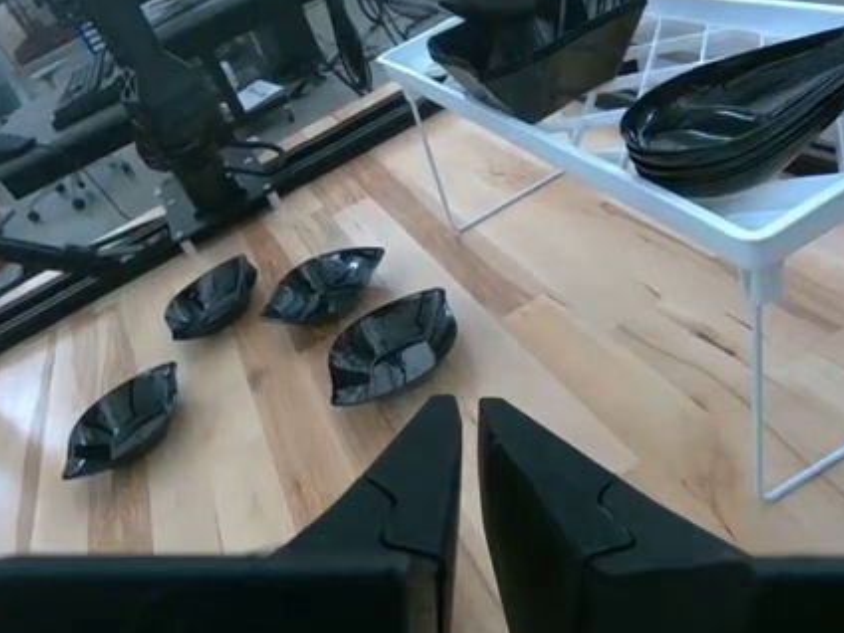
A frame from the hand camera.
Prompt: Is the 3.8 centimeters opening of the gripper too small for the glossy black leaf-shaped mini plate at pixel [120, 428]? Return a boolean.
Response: true

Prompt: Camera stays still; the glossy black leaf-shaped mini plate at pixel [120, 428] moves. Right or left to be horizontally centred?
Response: right

